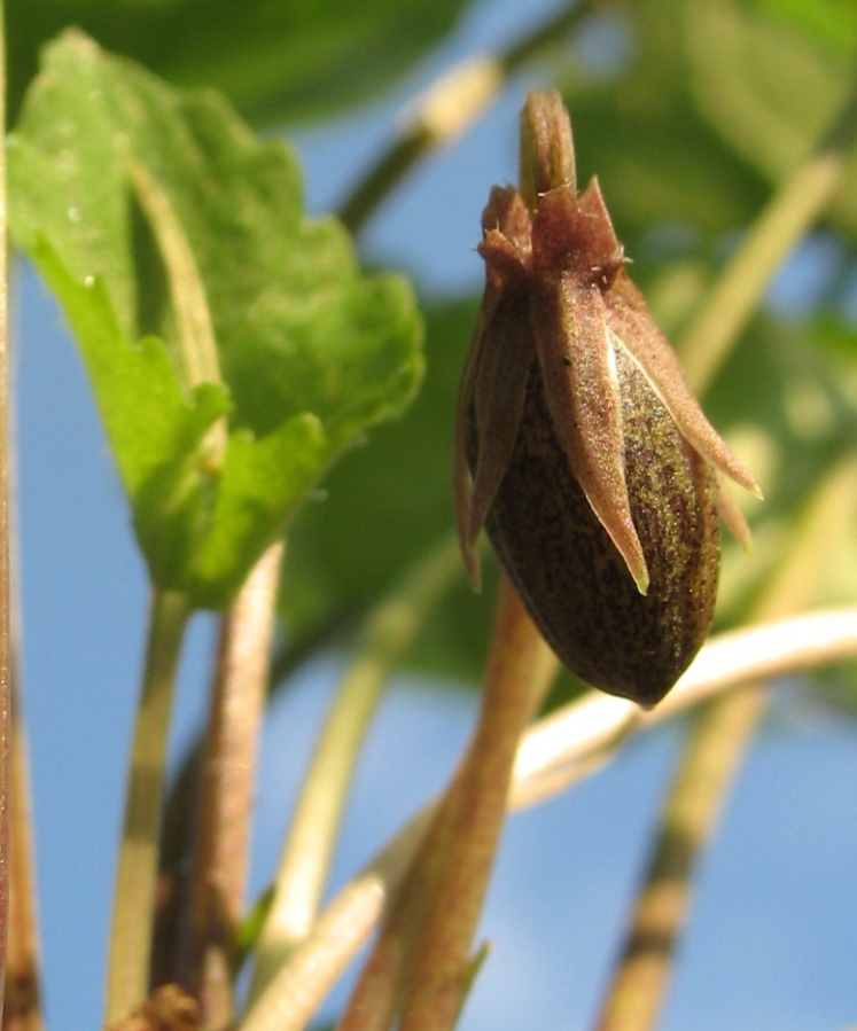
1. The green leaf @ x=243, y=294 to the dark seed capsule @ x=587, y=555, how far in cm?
1.6 cm.
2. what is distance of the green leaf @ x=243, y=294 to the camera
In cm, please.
6.0 cm.
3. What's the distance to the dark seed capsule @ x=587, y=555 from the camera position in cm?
4.7 cm.
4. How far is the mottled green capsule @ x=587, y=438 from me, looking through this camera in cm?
4.7 cm.
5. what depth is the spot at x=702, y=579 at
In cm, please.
4.8 cm.
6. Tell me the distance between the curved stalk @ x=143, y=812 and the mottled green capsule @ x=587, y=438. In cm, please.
1.3 cm.
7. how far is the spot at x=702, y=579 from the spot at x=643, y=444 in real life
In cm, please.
0.3 cm.
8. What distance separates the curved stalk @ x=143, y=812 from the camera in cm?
5.2 cm.
